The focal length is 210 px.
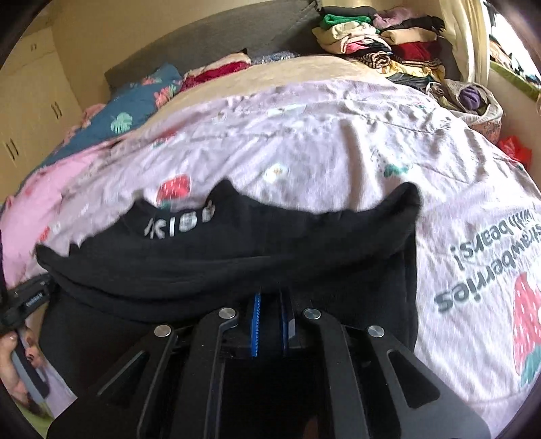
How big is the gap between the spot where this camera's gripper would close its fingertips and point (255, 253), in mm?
36

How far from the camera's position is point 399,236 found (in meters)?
0.127

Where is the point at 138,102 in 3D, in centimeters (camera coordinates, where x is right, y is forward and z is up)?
(-65.6, 76.2, 60.3)

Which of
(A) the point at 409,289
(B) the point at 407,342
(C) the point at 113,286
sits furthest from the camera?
(C) the point at 113,286

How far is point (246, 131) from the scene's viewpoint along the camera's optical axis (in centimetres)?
33.9

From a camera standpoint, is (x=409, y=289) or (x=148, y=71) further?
(x=148, y=71)

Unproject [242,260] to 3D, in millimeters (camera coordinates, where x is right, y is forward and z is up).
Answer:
(-20, 156, -29)

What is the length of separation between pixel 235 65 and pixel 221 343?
1596 millimetres

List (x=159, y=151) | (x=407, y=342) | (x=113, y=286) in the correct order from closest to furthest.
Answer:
(x=407, y=342), (x=113, y=286), (x=159, y=151)

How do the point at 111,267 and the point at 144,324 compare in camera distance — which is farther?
the point at 111,267

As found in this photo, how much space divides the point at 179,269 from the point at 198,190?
12.1 centimetres

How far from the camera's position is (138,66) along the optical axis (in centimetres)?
123.8

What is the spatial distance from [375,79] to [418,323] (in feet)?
2.236

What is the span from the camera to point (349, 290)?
123 millimetres

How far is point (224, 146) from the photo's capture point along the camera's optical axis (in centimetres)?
31.9

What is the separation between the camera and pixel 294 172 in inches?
8.98

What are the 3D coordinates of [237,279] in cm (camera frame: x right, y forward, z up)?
(-2.2, 14.0, -4.1)

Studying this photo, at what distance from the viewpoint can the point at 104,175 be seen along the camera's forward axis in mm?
408

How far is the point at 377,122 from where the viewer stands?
279mm

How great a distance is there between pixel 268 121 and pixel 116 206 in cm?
31.0

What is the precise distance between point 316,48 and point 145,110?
1392 mm

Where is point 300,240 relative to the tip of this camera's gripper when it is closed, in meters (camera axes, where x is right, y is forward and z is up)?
(0.023, 0.025, 0.022)

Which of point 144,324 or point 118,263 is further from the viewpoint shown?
point 118,263

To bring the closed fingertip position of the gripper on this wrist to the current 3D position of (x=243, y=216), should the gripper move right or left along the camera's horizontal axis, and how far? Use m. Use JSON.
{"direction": "left", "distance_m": 0.024}

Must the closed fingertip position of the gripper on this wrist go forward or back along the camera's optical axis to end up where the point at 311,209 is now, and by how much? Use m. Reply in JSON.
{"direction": "forward", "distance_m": 0.056}

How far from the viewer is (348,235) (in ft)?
0.462

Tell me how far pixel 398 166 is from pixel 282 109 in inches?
10.57
